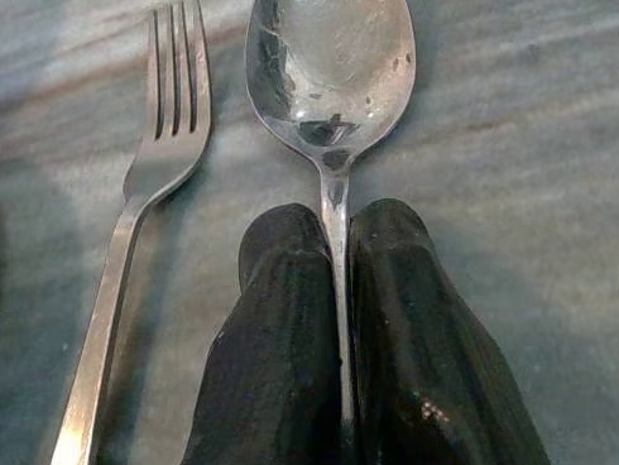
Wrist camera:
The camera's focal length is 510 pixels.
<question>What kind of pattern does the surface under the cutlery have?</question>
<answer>Blurry grey and brownish streaks</answer>
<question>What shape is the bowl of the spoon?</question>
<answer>The bowl of the spoon is a rounded oval.</answer>
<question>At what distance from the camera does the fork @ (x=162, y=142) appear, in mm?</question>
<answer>about 128 millimetres</answer>
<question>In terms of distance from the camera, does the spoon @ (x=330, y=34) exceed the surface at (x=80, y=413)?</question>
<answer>yes</answer>
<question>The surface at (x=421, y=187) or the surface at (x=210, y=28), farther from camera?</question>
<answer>the surface at (x=210, y=28)</answer>
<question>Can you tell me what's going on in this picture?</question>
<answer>Two dark gripper fingers are positioned around the handle of a metal spoon, with a metal fork lying to the left on a greyish streaked surface.</answer>
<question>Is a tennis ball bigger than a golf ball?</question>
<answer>Yes, a tennis ball is bigger than a golf ball.</answer>
